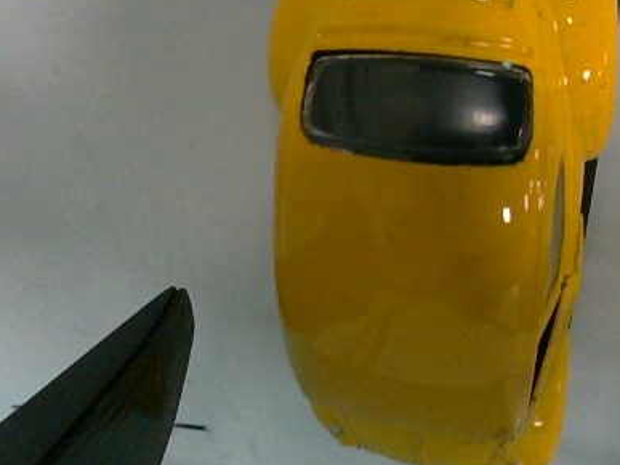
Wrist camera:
Operator: How far is the toy at (442, 32) from the end effector fingertips? I need it in inches. Tell me briefly.
Robot: Straight-line range from the fingertips to the toy at (442, 32): 1.9in.
